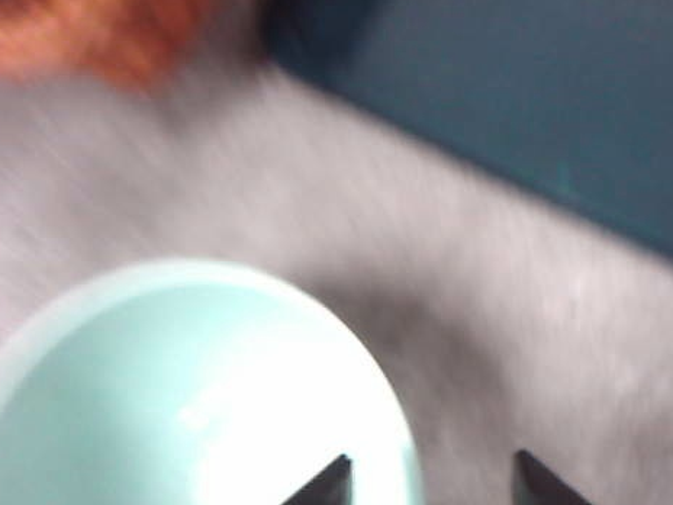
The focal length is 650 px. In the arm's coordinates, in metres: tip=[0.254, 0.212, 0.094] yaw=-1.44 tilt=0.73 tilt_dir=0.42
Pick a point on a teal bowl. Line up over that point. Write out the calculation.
Teal bowl: at (142, 463)
Where the gripper would land: (492, 497)
Offset right in the picture ≈ -0.104 m
Offset up in the picture ≈ 0.010 m
Picture right, in the arm's axes = (cos(yaw), sin(yaw)) = (cos(-1.44), sin(-1.44)) = (0.130, -0.991)
Picture up, in the arm's axes = (-sin(yaw), cos(yaw)) = (0.991, 0.130)
Move = offset right * picture right + offset up * picture up = -0.104 * (0.130, -0.991) + 0.010 * (0.991, 0.130) = (-0.004, 0.104) m
New position = tip + move = (0.254, 0.212) + (-0.004, 0.104) = (0.250, 0.316) m
Distance to move = sqrt((-0.004)^2 + 0.104^2) = 0.104 m
Lined up before the move (within 0.02 m)? 0.104 >= 0.02, so no
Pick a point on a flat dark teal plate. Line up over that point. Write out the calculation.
Flat dark teal plate: at (651, 129)
Where the gripper would land: (492, 497)
Offset right in the picture ≈ 0.054 m
Offset up in the picture ≈ 0.109 m
Picture right, in the arm's axes = (cos(yaw), sin(yaw)) = (cos(-1.44), sin(-1.44)) = (0.130, -0.991)
Picture up, in the arm's axes = (-sin(yaw), cos(yaw)) = (0.991, 0.130)
Move = offset right * picture right + offset up * picture up = 0.054 * (0.130, -0.991) + 0.109 * (0.991, 0.130) = (0.115, -0.039) m
New position = tip + move = (0.254, 0.212) + (0.115, -0.039) = (0.369, 0.173) m
Distance to move = sqrt(0.115^2 + (-0.039)^2) = 0.121 m
Lined up before the move (within 0.02 m)? 0.121 >= 0.02, so no
